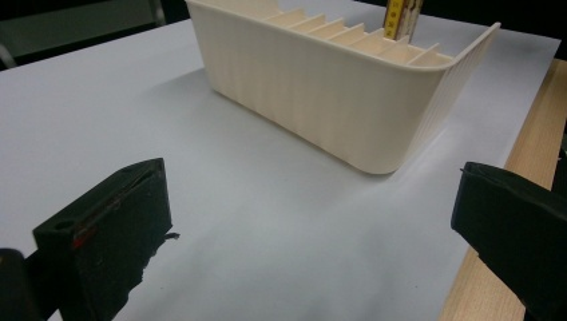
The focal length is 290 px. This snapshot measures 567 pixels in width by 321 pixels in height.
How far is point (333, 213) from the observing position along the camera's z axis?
0.639 ft

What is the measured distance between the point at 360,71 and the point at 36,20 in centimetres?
166.5

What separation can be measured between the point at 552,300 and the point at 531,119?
32.2cm

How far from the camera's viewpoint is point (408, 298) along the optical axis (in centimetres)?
15.2

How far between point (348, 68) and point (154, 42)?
36.2 cm

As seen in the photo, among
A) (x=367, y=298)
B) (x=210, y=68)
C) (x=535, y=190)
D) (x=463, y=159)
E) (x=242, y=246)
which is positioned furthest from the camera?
(x=210, y=68)

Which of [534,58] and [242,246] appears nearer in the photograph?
[242,246]

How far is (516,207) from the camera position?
6.8 cm

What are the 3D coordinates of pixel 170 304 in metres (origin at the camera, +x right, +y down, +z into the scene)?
(-0.058, 0.075, 0.150)

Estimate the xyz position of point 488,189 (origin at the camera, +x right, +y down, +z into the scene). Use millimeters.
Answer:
(55, 8, 76)

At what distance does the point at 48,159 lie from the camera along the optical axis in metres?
0.234

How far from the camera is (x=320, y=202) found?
0.662ft

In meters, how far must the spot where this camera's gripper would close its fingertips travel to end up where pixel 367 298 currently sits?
0.085

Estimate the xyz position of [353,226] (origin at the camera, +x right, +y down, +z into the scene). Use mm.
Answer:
(46, 43, 187)

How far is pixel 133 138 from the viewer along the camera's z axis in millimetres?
255

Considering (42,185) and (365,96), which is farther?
(42,185)

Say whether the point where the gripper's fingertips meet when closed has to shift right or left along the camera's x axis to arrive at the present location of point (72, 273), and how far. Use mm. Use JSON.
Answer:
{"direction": "left", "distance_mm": 50}

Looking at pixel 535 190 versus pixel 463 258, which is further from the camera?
pixel 463 258

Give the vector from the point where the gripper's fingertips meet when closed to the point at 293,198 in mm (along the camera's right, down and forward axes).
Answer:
(-3, 21, 92)

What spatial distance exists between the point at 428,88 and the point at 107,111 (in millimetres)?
285

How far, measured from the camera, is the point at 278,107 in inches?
9.65

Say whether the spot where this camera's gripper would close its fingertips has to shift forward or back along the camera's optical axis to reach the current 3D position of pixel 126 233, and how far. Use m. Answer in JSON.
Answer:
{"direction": "back", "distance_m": 0.044}

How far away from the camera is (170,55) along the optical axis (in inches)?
15.31

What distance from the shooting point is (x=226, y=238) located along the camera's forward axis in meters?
0.180

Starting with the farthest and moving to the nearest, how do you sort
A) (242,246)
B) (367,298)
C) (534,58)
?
(534,58) > (242,246) > (367,298)

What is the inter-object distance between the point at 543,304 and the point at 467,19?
0.647m

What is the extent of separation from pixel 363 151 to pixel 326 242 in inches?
2.78
